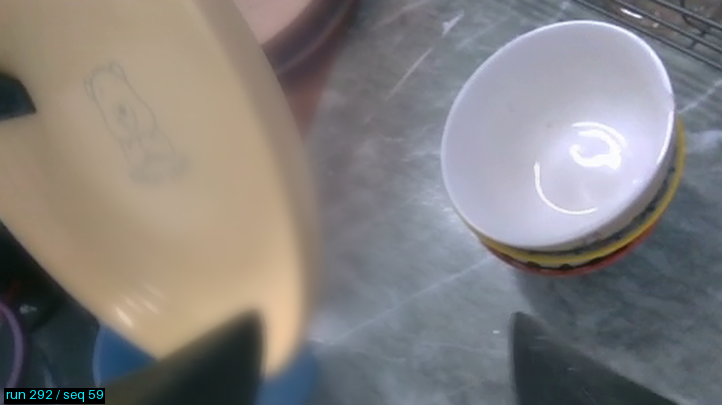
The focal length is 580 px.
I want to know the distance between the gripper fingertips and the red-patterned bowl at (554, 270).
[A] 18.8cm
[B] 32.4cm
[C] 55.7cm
A

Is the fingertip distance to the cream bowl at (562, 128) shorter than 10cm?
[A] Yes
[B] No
B

